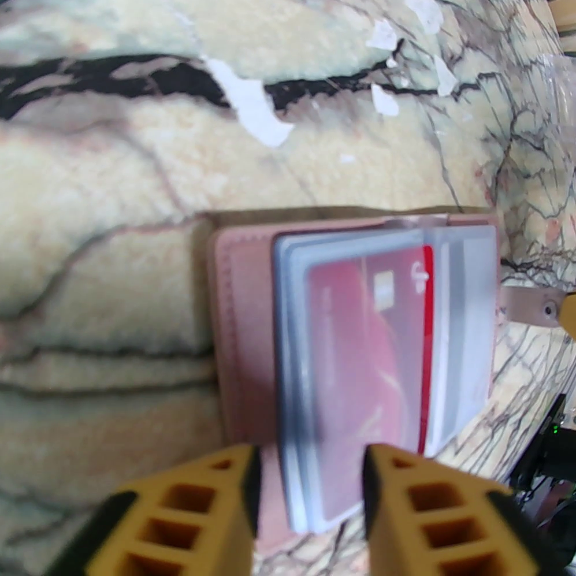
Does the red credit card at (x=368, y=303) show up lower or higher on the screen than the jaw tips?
In the image, the red credit card at (x=368, y=303) appears higher than the jaw tips.

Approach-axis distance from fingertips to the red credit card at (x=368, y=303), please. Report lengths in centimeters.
About 3.1 centimeters.

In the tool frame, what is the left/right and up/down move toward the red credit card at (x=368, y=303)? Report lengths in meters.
Move 0.023 meters to the right and 0.024 meters up.

